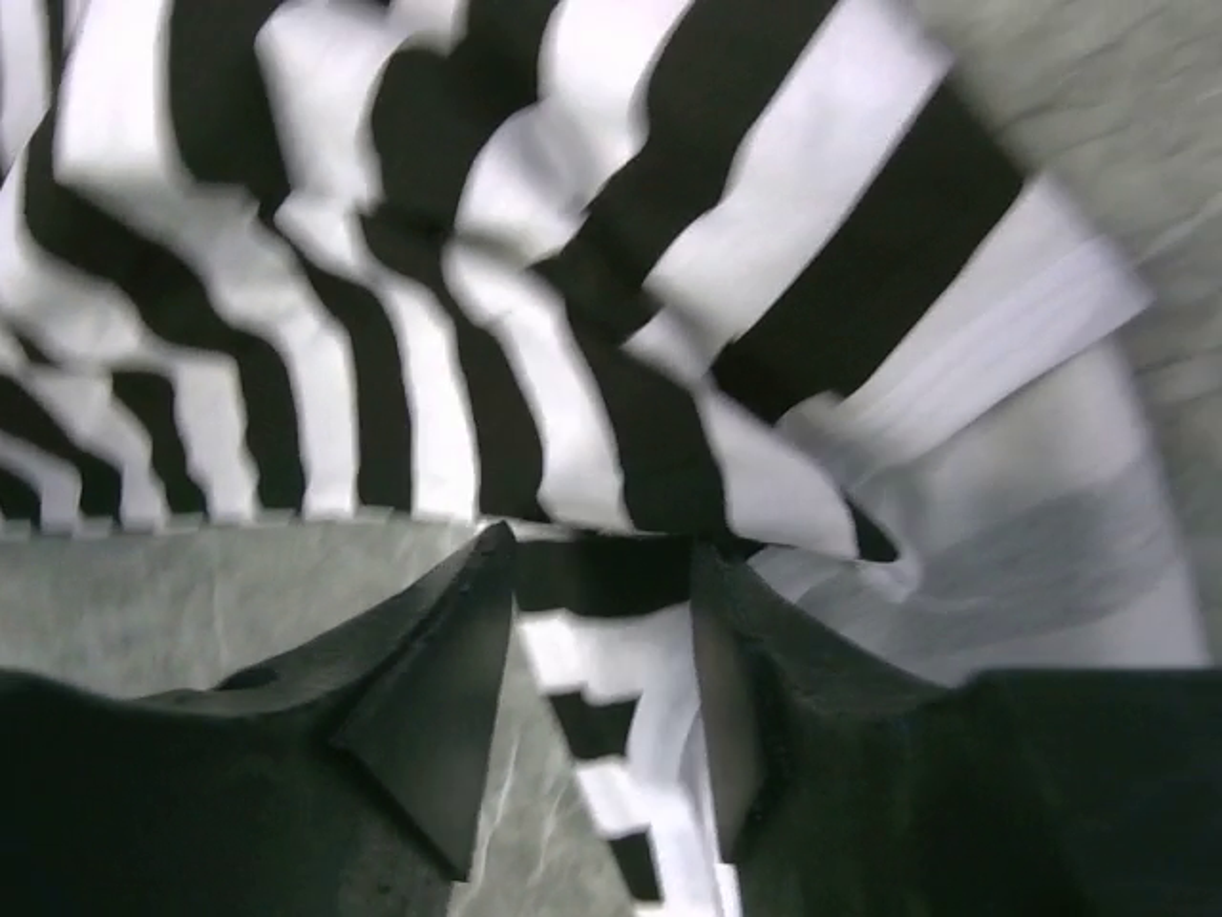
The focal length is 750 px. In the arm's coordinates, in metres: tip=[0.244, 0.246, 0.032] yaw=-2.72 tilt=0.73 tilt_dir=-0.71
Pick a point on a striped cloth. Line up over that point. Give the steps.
Striped cloth: pixel (634, 277)
Where the gripper would land: (611, 538)
Error right in the picture ~ 0.008 m
Error up in the picture ~ 0.052 m
Picture right, in the arm's axes = (cos(yaw), sin(yaw)) = (cos(-2.72), sin(-2.72)) = (-0.912, -0.409)
Picture up, in the arm's axes = (-sin(yaw), cos(yaw)) = (0.409, -0.912)
Move = error right * picture right + error up * picture up = 0.008 * (-0.912, -0.409) + 0.052 * (0.409, -0.912) = (0.014, -0.051) m
Target = tip + move = (0.244, 0.246) + (0.014, -0.051) = (0.258, 0.195) m
Distance to move = sqrt(0.014**2 + (-0.051)**2) = 0.053 m
Already lined up (within 0.02 m)? 0.053 >= 0.02, so no
